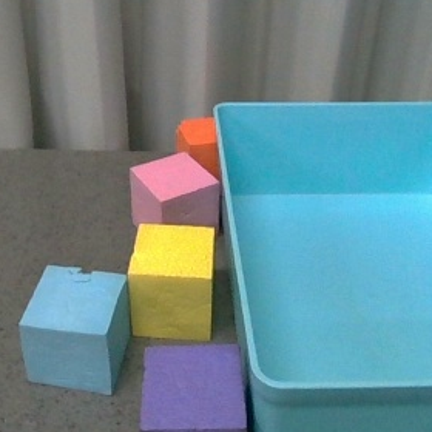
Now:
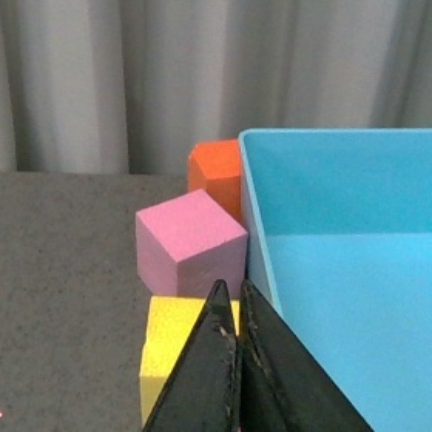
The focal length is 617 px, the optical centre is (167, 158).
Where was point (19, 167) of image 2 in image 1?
[35, 145]
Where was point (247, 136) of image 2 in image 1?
[220, 108]
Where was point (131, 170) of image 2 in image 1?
[131, 148]
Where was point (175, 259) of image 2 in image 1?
[160, 200]
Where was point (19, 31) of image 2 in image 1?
[36, 29]
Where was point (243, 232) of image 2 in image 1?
[216, 182]
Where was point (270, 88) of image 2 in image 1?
[249, 78]
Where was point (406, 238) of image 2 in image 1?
[358, 197]
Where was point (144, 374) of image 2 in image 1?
[131, 272]
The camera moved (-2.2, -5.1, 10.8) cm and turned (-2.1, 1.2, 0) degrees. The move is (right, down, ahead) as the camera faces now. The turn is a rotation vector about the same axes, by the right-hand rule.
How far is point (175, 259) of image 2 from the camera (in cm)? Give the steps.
In image 1: (160, 200)
Lens distortion: small
Without the rotation = (160, 200) rotated by (2.1, -1.2, 0) degrees = (147, 177)
Parallax in y = 177 - 259 = -82 px
Pixels from centre = 177 - 158 = 19 px
Depth = (focal length * move down - pixels from centre * move ahead) / parallax = (617 * (-5.1) - 19 * 10.8) / (-82) = (-3146.7 - 205.2) / (-82) = -3351.9 / (-82) = 40.9 cm
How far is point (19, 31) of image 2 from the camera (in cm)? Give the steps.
In image 1: (36, 29)
Lens distortion: small
Without the rotation = (36, 29) rotated by (2.1, -1.2, 0) degrees = (21, 5)
Parallax in y = 5 - 31 = -26 px
Pixels from centre = 5 - 158 = -153 px
Depth = (focal length * move down - pixels from centre * move ahead) / parallax = (617 * (-5.1) - (-153) * 10.8) / (-26) = (-3146.7 - (-1652.4)) / (-26) = -1494.3 / (-26) = 57.5 cm
